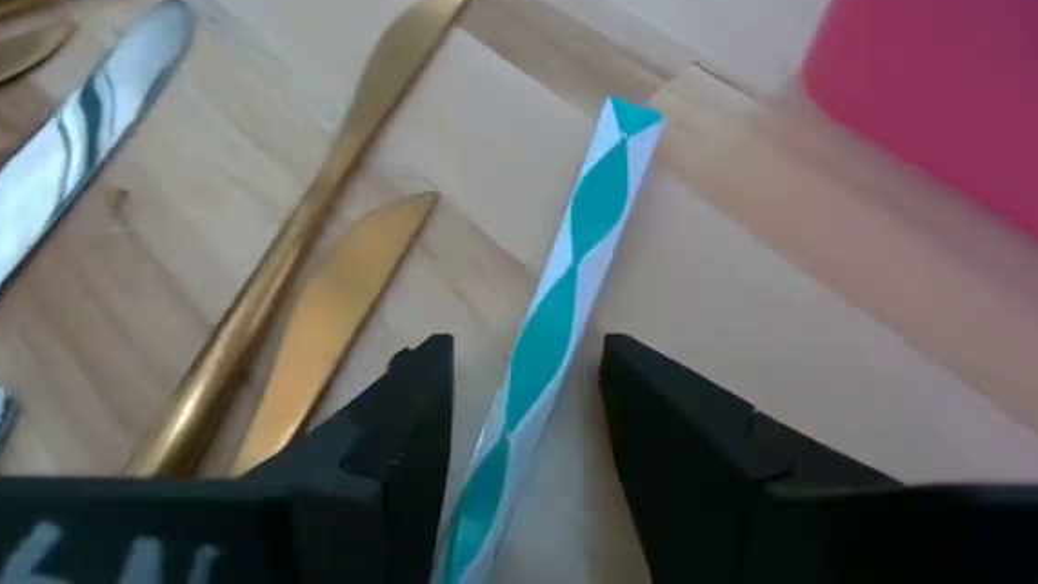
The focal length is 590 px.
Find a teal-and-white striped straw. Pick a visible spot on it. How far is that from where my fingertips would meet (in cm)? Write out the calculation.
Where the fingertips would meet: pixel (532, 360), depth ~ 10.9 cm
Teal-and-white striped straw: pixel (568, 293), depth ~ 11.9 cm
Forward = object depth - fingertip depth = 11.9 - 10.9 = 1.0 cm
Right of the fingertips ~ 0.8 cm
Down from the fingertips ~ -1.2 cm
Total distance = sqrt(forward**2 + right**2 + down**2) = sqrt(1.0**2 + 0.8**2 + (-1.2)**2) = 1.8 cm
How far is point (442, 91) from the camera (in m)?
0.152
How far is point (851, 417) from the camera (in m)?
0.113
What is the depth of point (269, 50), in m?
0.156
